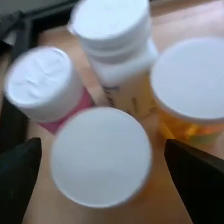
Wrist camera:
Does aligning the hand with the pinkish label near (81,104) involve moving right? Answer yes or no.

no

